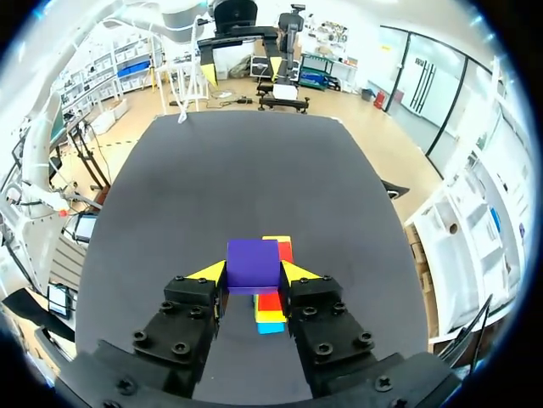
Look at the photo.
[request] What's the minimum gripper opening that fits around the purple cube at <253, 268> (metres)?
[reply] 0.033
